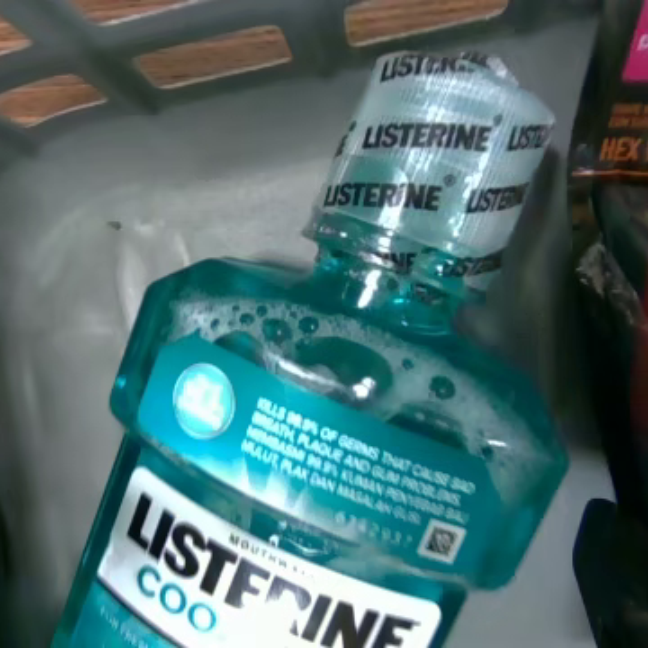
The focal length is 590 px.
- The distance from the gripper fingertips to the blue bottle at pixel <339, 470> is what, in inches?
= 0.7
